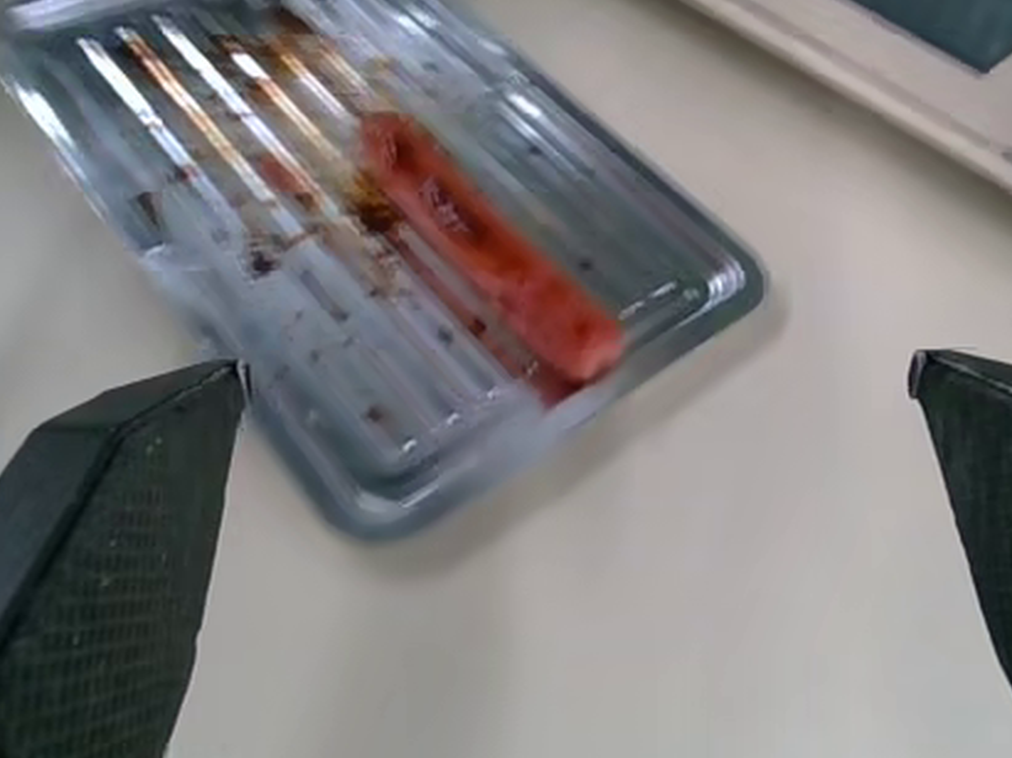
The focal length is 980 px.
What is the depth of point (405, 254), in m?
0.27
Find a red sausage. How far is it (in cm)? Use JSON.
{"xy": [538, 299], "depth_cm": 25.7}
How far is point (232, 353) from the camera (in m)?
0.25
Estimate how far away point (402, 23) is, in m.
0.35
